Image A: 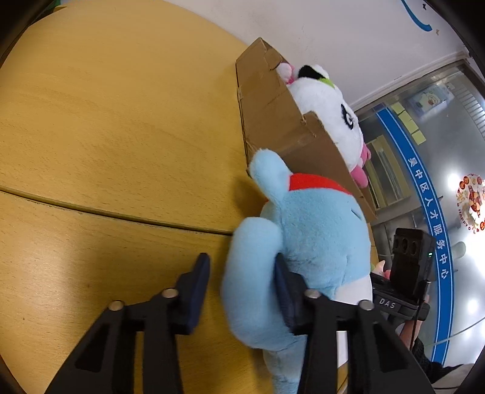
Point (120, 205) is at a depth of 116 mm.
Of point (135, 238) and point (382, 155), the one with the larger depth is point (382, 155).
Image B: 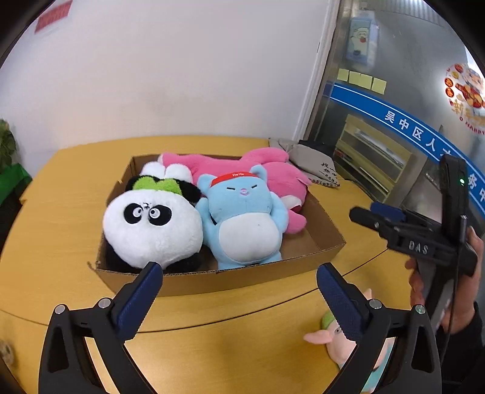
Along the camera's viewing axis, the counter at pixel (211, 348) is 224 mm out.
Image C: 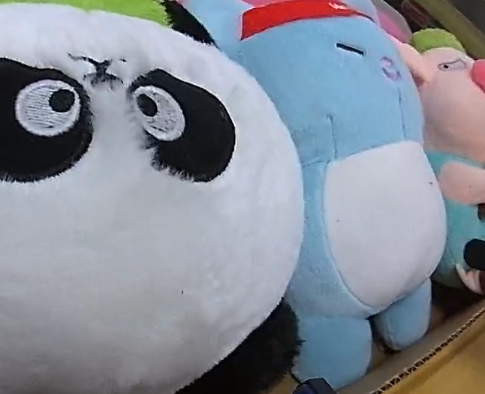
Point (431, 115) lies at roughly 298 mm from the camera.
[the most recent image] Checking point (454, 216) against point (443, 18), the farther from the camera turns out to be point (443, 18).
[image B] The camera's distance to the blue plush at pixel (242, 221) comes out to 302 mm.
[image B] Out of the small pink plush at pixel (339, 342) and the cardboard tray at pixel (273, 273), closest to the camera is the small pink plush.
